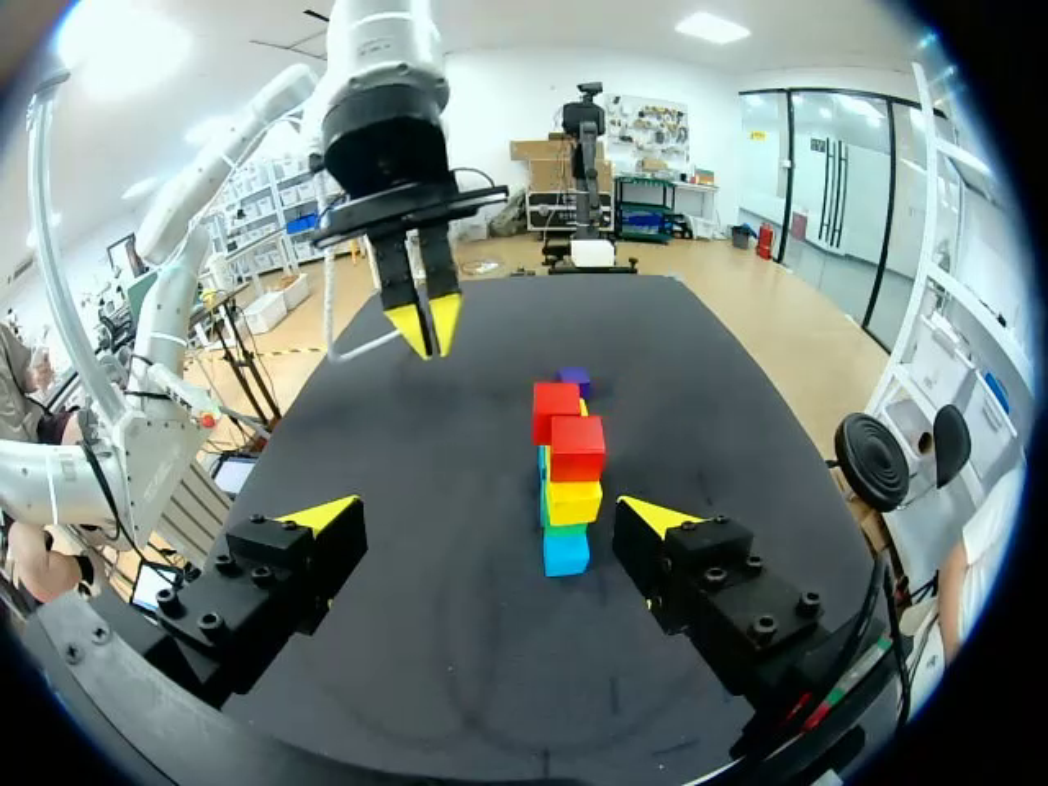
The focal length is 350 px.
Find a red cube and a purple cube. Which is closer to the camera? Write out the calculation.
Red cube: at (577, 449), depth: about 18.8 cm
Purple cube: at (573, 372), depth: about 39.1 cm
Compare the depths: 18.8 < 39.1
Answer: red cube
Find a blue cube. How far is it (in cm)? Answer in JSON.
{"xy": [565, 552], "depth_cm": 22.0}
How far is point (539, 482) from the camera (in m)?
0.309
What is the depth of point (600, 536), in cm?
25.7
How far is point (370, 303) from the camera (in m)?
0.674
